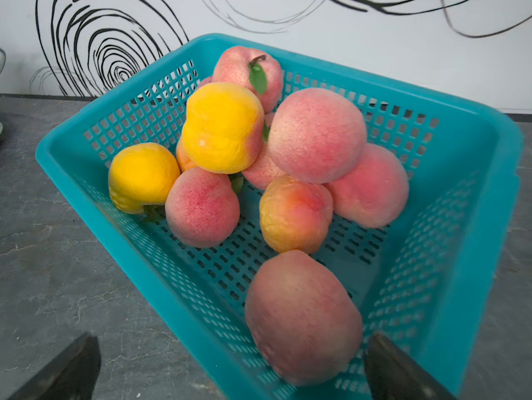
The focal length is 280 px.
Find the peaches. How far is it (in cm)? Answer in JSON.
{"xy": [316, 136], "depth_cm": 19.7}
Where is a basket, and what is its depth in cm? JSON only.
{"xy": [480, 178], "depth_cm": 19.1}
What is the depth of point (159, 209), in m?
0.331
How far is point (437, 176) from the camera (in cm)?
25.7
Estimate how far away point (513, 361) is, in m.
0.202
